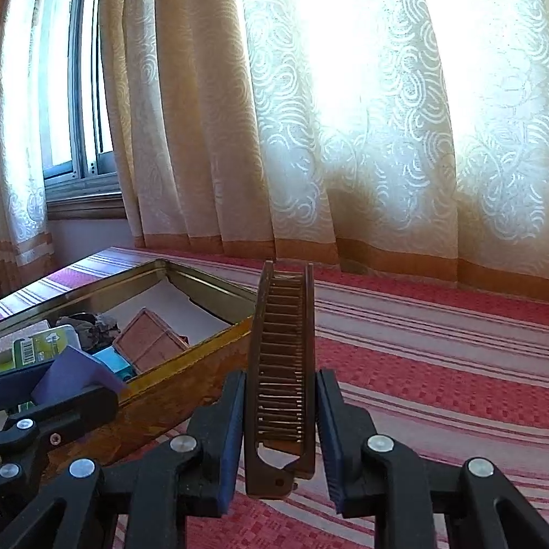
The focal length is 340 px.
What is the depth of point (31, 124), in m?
0.68
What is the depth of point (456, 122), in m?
0.32
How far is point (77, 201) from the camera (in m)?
0.75
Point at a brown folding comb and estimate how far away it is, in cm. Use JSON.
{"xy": [281, 383], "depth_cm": 11.4}
